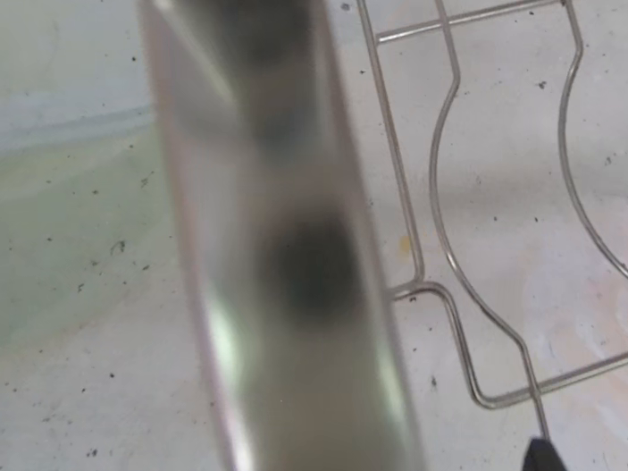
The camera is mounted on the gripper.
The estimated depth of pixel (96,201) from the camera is 19.7 cm.
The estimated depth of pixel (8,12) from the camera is 20.7 cm.
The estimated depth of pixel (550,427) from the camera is 18.0 cm.
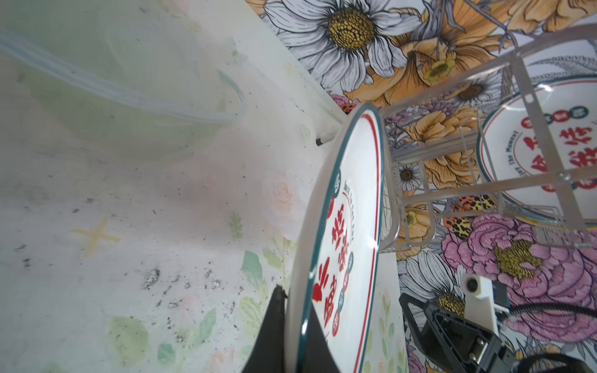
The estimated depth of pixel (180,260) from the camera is 22.8 cm.
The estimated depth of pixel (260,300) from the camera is 29.2 cm.
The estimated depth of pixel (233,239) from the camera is 28.0 cm.
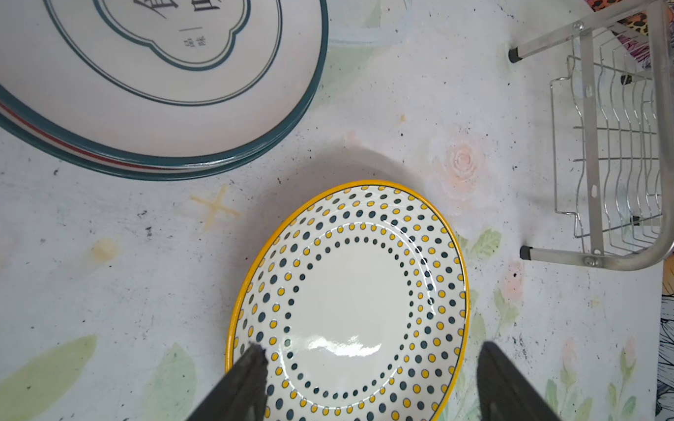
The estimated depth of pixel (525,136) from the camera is 38.9 cm.
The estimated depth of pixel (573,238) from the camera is 43.9 cm.
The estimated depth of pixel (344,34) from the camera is 27.6 cm.
